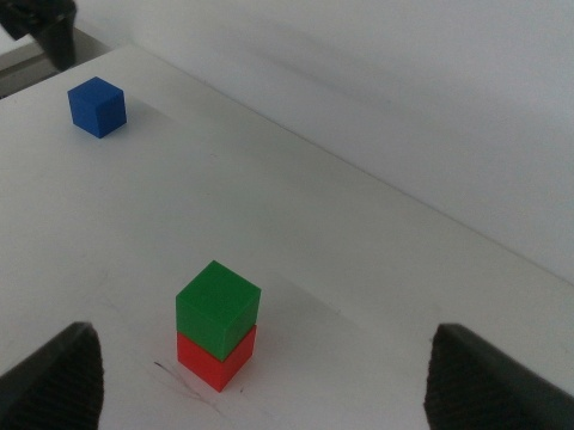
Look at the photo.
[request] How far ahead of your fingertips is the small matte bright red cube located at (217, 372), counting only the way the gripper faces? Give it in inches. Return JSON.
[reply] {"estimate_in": 11.3}
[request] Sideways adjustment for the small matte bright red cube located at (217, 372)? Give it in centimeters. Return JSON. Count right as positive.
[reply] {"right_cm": -2.4}
